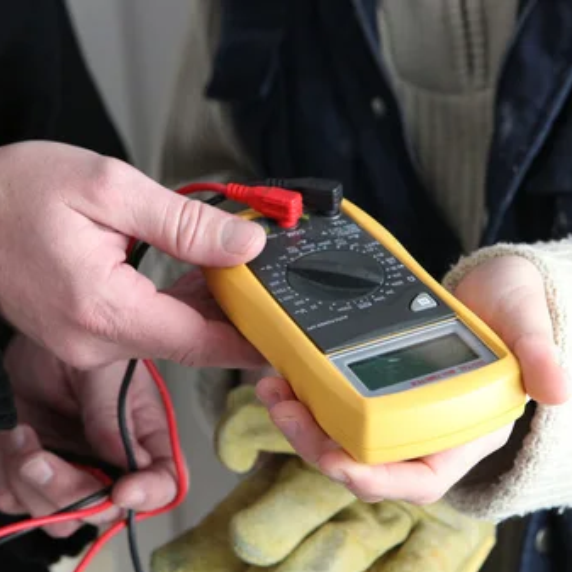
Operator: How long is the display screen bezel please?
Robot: approximately 2.2 in
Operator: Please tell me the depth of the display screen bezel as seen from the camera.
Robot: approximately 22.0 in
